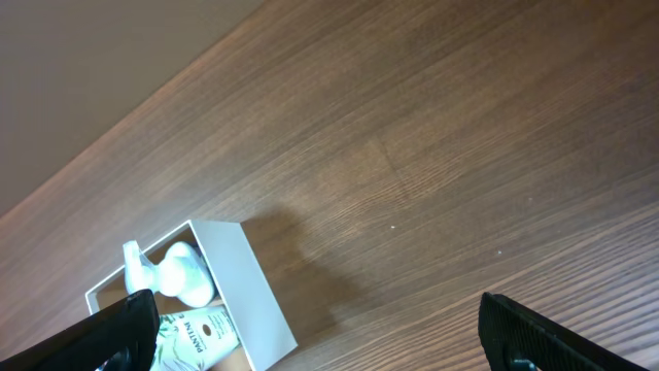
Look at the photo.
Give me the side offset to the bottle at pixel (179, 277), measured from the fingertips.
1) right: 15.7 cm 2) left: 15.7 cm
2)
How far ahead of your fingertips is the bottle at pixel (179, 277), counting only the way the gripper faces?
1) 43.0 cm 2) 20.7 cm
2)
